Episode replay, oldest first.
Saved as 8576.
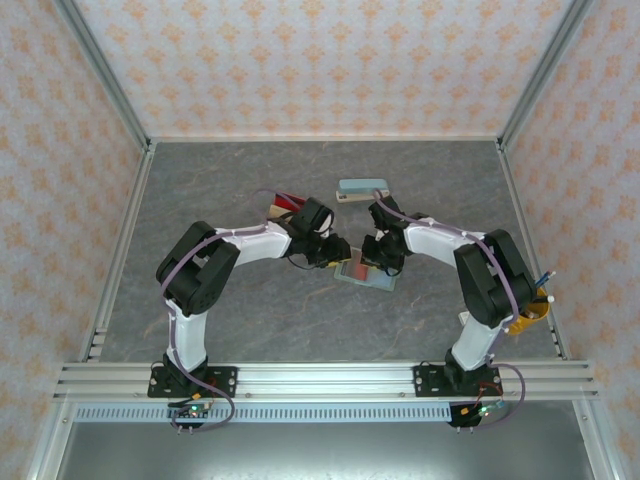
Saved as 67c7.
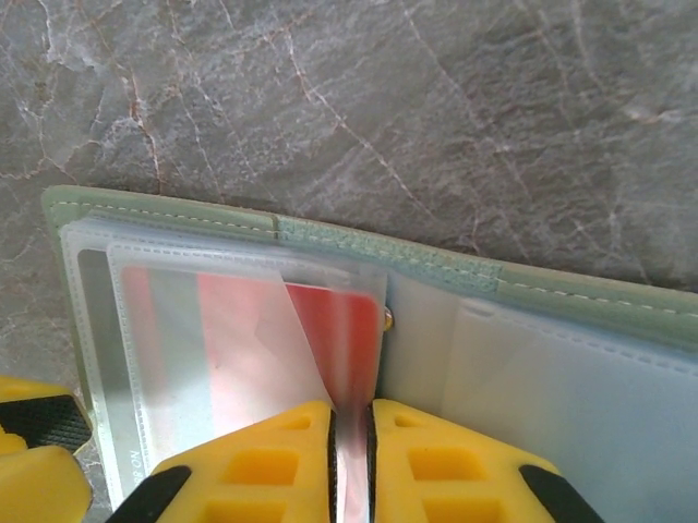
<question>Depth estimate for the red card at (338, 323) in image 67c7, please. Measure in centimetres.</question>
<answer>roughly 8 cm</answer>
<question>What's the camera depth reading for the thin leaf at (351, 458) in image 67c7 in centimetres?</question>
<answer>roughly 9 cm</answer>
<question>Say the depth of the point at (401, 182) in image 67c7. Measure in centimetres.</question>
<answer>roughly 8 cm</answer>
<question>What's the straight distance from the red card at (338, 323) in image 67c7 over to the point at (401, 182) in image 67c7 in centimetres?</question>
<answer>roughly 3 cm</answer>
